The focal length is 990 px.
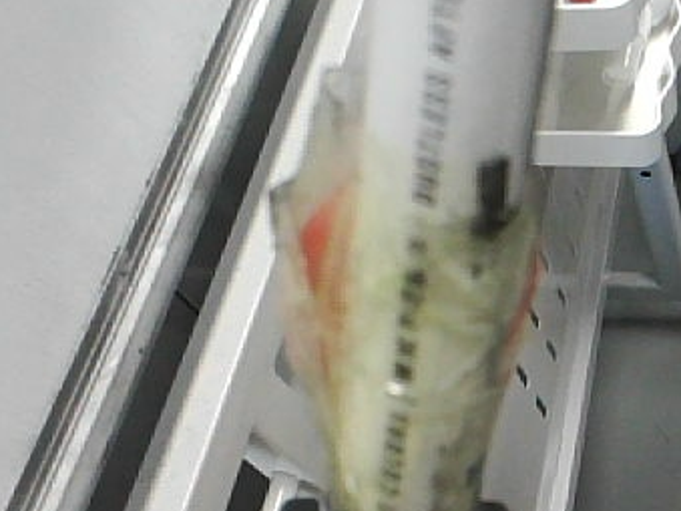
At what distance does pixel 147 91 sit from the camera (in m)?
0.245

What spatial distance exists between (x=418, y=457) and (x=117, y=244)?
0.529 ft

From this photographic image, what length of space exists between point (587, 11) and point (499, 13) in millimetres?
394

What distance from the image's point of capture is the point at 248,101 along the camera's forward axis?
290 mm

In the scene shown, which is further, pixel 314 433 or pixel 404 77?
pixel 314 433

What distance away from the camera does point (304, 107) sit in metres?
0.324

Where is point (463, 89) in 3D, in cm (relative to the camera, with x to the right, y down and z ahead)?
(0.9, -1.2, 7.3)

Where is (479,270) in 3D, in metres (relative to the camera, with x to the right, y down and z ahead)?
(0.011, 0.001, 0.080)

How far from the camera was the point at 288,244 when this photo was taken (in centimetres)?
9.6

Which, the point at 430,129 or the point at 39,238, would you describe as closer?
the point at 430,129

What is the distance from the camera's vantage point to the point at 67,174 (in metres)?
0.222

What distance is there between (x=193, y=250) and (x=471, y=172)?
0.197m

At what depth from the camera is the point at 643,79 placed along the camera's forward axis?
52.6 cm

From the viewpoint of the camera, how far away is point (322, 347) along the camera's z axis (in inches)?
3.63

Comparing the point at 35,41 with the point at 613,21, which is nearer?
the point at 35,41

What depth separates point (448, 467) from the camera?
9.1cm

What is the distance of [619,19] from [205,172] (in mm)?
248

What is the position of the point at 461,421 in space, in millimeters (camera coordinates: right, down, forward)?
(11, 15, 89)

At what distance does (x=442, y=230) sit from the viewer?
0.258 feet

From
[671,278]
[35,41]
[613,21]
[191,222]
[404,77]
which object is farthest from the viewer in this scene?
[671,278]

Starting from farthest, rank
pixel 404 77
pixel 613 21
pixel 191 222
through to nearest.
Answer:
pixel 613 21
pixel 191 222
pixel 404 77

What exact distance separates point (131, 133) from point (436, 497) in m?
0.167

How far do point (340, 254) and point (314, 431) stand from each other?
0.229 metres
